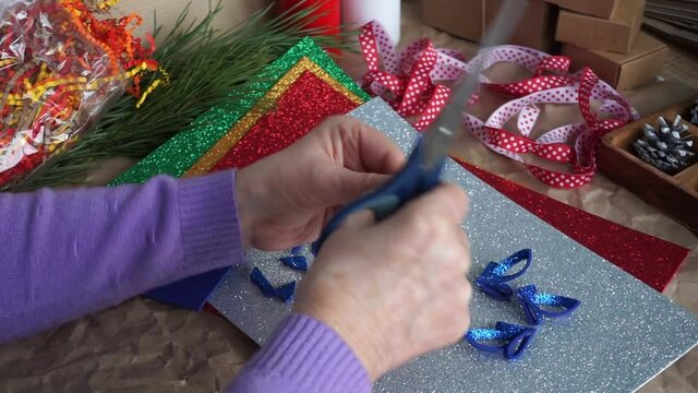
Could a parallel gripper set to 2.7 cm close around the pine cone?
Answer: Nope
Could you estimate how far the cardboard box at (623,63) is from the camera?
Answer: About 121.8 cm
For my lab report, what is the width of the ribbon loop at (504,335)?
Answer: About 2.8 cm
